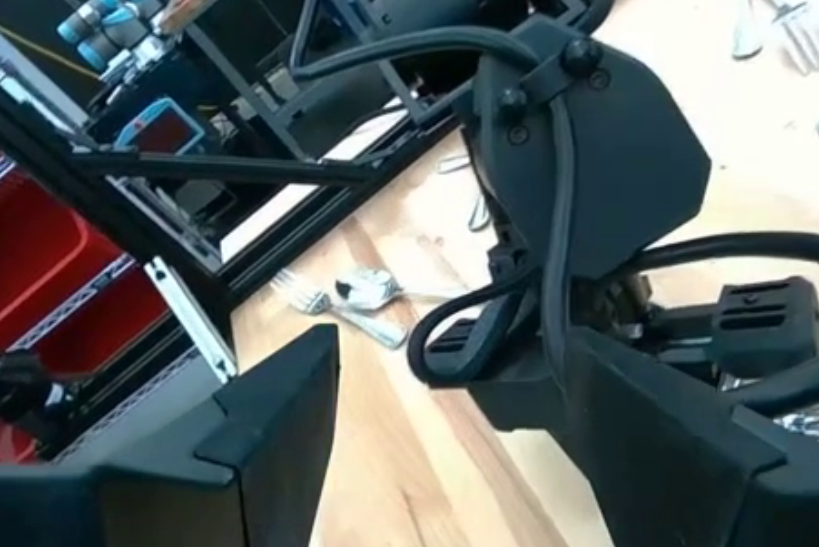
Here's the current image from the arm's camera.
Give me the side offset to the spoon at (369, 286), measured from the fingertips.
Options: right by 4 cm | left by 4 cm
=> left by 4 cm
From where this photo was taken, how far away is the spoon at (369, 286)?
Options: 52 cm | 34 cm
=> 52 cm
